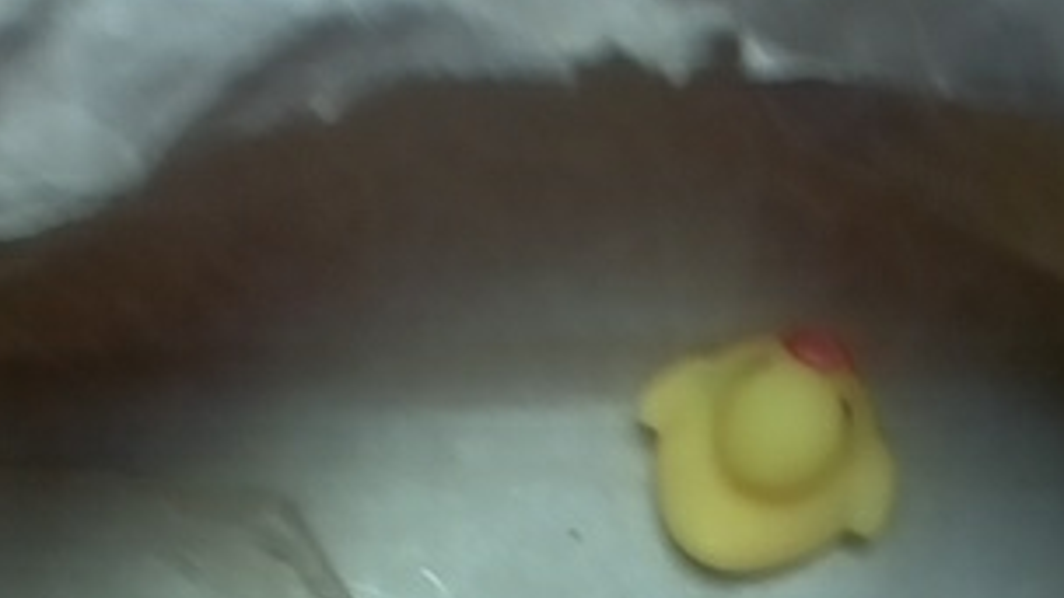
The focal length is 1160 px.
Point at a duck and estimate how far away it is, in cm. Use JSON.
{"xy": [778, 470], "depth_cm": 16.2}
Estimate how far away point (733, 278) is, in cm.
16.1
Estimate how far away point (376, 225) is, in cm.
15.3
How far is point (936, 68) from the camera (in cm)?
9.3
